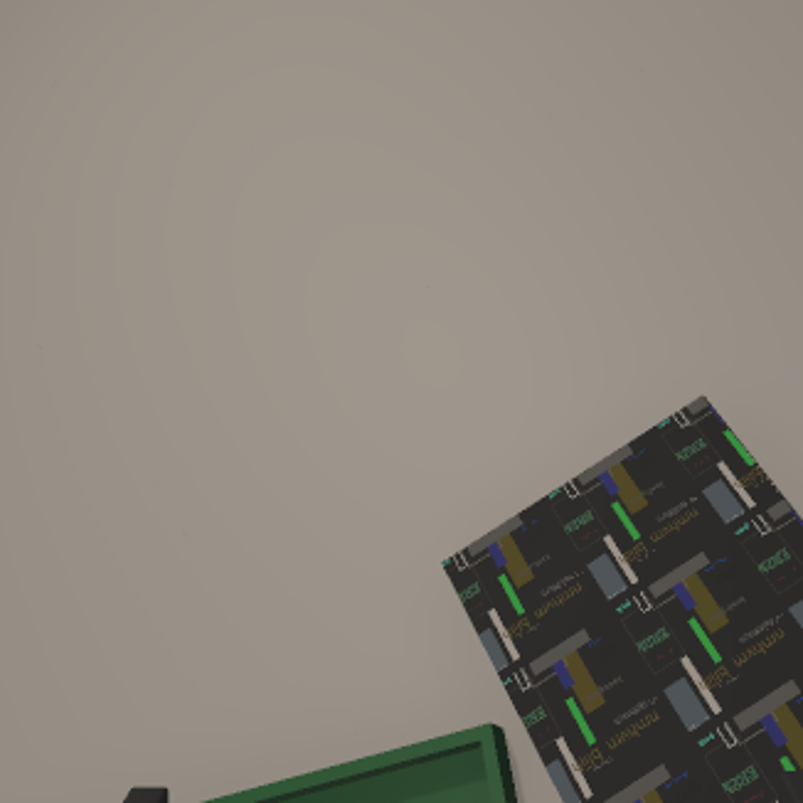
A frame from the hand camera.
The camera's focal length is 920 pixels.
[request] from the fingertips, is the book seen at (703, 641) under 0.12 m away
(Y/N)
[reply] N
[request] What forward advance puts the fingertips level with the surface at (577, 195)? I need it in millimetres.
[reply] 394 mm
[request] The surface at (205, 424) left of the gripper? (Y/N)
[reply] Y
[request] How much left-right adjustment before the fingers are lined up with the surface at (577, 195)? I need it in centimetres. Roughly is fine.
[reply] Right 6 cm
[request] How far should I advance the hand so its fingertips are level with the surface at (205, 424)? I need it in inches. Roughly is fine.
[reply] 15 in
